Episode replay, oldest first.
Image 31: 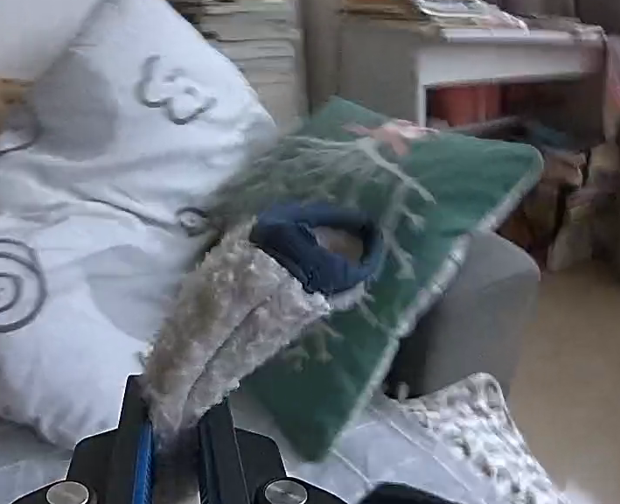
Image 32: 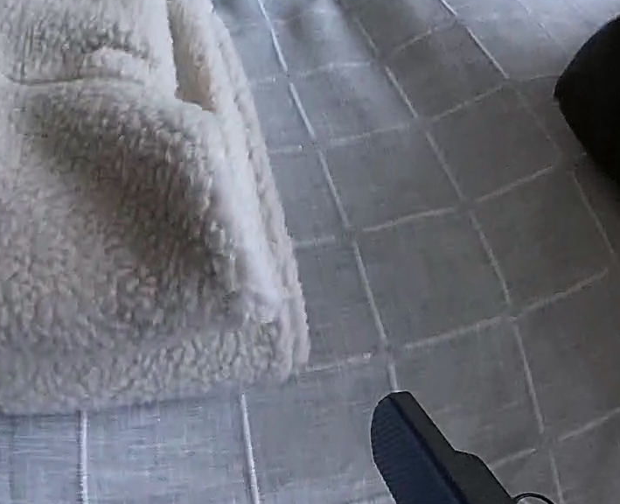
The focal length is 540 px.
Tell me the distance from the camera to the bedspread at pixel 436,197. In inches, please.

Approximately 12.0 inches

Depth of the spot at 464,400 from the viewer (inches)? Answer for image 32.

Approximately 9.7 inches

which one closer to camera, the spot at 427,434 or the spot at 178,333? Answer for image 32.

The spot at 427,434

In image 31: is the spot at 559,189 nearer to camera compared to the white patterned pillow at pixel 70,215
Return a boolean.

False

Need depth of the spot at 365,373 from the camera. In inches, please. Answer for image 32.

Approximately 9.7 inches

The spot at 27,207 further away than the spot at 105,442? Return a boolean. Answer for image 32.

False

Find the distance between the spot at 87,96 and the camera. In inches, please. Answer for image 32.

Approximately 7.4 inches

